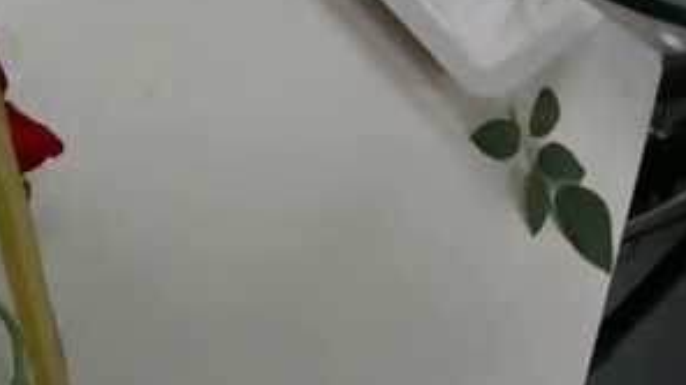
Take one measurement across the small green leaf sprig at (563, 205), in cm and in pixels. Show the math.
Actual span ≈ 13.1 cm
Edge pixels: (513, 117), (601, 270)
Span in pixels = √((601 − 513)² + (270 − 117)²) = 177 px
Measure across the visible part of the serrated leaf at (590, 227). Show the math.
Actual span ≈ 6.5 cm
Edge pixels: (562, 189), (612, 256)
Span in pixels = √((612 − 562)² + (256 − 189)²) = 84 px
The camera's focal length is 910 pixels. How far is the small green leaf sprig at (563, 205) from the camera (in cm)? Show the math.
Distance from the camera = focal length × actual span / span in pixels = 910 × 13.1 / 177 = 67.4 cm
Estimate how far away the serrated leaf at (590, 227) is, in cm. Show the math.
Distance from the camera = focal length × actual span / span in pixels = 910 × 6.5 / 84 = 70.4 cm
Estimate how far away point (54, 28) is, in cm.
44.2
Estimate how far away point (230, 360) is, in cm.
41.7
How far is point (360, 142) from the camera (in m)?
0.56
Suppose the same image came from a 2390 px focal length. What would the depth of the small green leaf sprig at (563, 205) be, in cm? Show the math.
Distance from the camera = focal length × actual span / span in pixels = 2390 × 13.1 / 177 = 176.9 cm
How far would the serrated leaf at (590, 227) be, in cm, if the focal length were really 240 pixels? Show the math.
Distance from the camera = focal length × actual span / span in pixels = 240 × 6.5 / 84 = 18.6 cm
